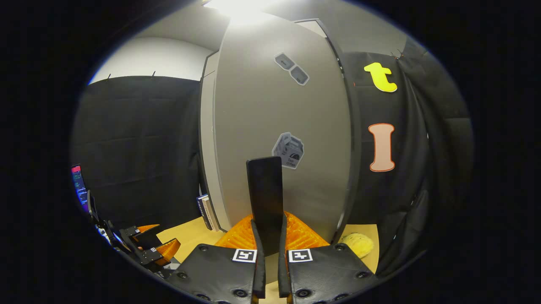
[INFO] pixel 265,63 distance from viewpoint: 15cm.
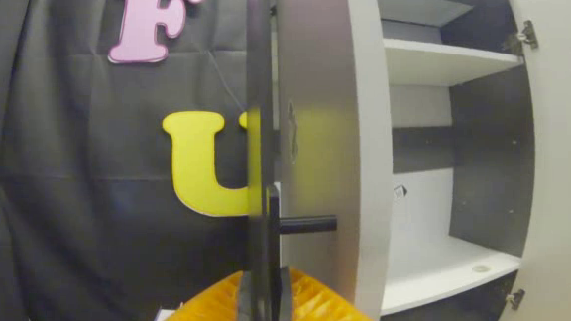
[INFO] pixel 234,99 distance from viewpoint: 27cm.
